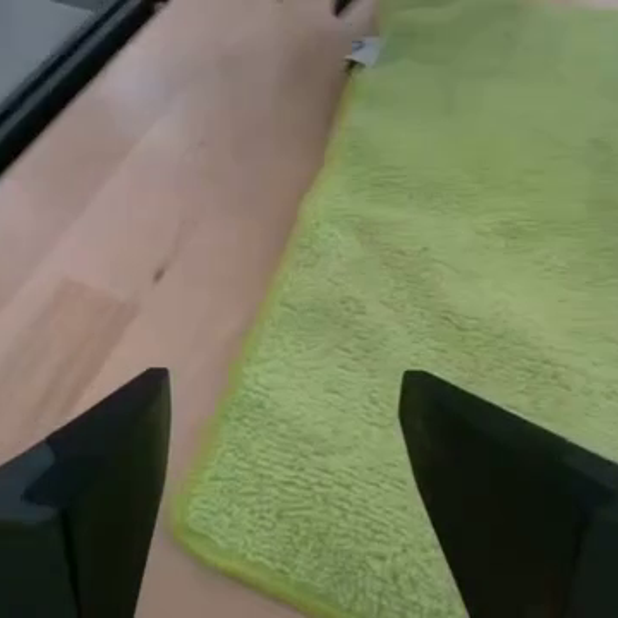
Along the tool's pointing axis, how far past the tip is the small white tag? (Unit: cm) Reply in plain English.
=> Looks like 19.5 cm.
I need to point straight at the small white tag. How much left/right, how much up/down? (Unit: cm) Reply in plain English.
=> Slide 4.8 cm right and 8.1 cm up.
Distance and direction, both horizontal and vertical, from the gripper's aim to the lime green towel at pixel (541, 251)? (Unit: cm) Reply in plain English.
=> It needs 9.6 cm right and 0.6 cm up.
What's the approach distance from the fingertips to the lime green towel? (Unit: cm) Reply in plain English.
=> 9.8 cm.
